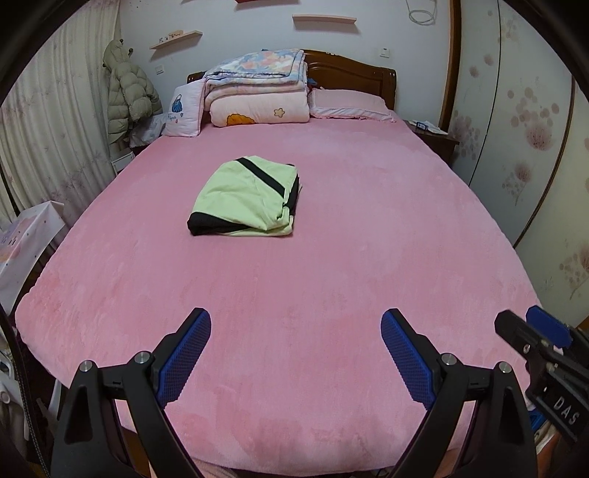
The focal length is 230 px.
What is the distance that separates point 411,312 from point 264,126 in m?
1.25

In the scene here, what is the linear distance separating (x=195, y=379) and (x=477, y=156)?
209.3 centimetres

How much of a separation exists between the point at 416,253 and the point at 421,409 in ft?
1.18

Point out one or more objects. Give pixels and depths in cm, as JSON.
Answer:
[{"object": "pink bed", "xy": [331, 257], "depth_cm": 49.5}, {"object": "puffy coat", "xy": [129, 96], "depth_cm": 106.7}]

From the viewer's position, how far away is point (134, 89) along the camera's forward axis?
1.08 meters

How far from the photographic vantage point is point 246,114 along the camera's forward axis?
3.879 ft

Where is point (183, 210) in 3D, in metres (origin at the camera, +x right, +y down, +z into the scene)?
(-0.342, -0.118, 0.637)

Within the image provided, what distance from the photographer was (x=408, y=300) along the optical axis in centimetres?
40.6

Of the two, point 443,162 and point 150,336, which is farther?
point 443,162

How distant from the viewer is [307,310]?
404 millimetres

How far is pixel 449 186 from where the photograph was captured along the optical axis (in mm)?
739

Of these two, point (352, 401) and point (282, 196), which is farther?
point (282, 196)

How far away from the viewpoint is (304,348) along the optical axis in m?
0.35

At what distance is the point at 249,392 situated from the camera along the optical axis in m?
0.30

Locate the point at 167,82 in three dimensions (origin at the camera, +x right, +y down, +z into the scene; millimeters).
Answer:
(-1199, -1579, 1460)

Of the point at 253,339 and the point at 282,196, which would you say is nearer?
the point at 253,339

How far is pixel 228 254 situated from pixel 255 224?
98 mm

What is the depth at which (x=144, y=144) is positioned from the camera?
1467 mm
